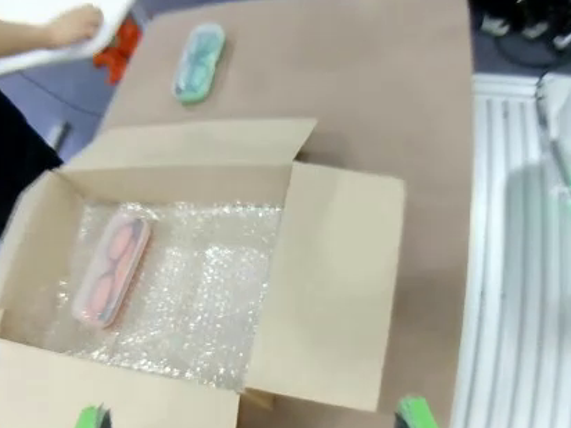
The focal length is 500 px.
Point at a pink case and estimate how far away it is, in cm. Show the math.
Location: (112, 268)
Edges: (89, 324), (136, 215)
Size in the image = √((136 − 89)² + (324 − 215)²) = 119 px
True size ≈ 16.0 cm
Depth = focal length × true size / size in the image = 500 × 16.0 / 119 = 67.2 cm
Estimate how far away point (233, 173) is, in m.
0.585
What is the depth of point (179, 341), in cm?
59.9
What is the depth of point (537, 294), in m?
0.626
